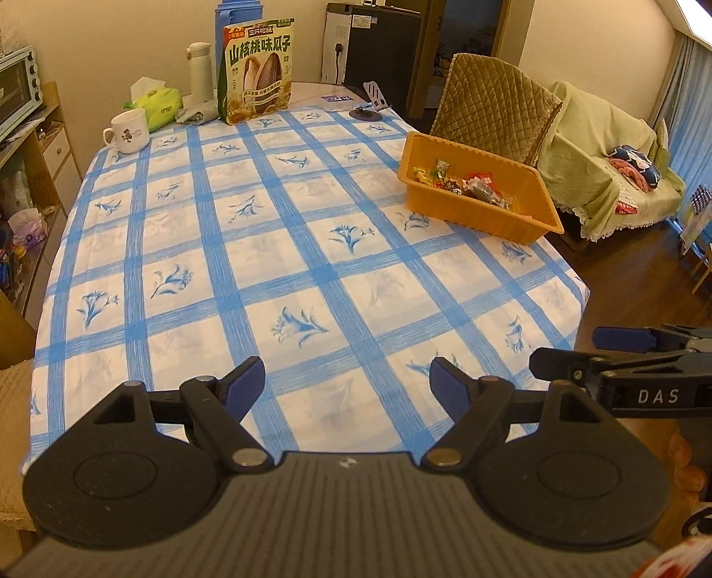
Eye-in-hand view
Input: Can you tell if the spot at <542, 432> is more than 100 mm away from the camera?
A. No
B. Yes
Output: A
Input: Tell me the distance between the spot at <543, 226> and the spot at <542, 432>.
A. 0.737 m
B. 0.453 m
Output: B
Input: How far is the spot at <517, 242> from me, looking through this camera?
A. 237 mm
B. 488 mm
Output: B
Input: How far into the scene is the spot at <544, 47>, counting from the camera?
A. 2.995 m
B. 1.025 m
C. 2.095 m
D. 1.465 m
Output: D
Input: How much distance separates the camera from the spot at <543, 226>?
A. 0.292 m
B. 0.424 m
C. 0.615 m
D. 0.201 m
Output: B
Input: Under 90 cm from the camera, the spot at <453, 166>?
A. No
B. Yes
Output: B
